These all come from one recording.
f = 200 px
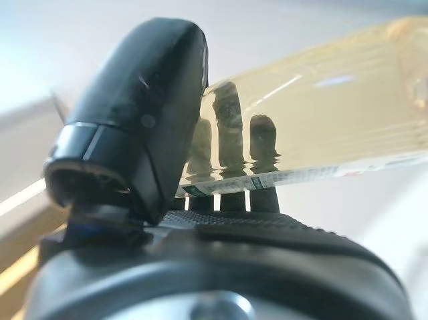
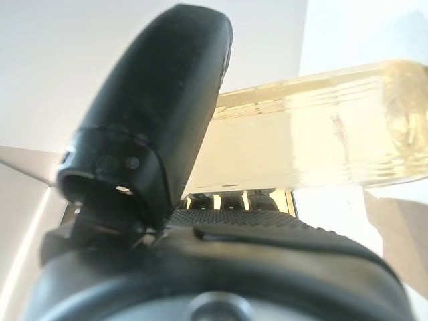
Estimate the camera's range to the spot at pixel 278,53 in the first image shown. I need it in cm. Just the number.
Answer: 23.1
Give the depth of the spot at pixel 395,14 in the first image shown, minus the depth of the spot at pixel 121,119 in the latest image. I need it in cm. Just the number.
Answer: 11.2
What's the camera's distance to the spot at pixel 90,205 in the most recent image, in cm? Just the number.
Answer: 5.4
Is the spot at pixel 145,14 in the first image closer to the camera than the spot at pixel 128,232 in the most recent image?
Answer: nope
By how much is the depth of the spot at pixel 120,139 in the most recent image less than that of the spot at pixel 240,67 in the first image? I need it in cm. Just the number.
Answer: 21.0
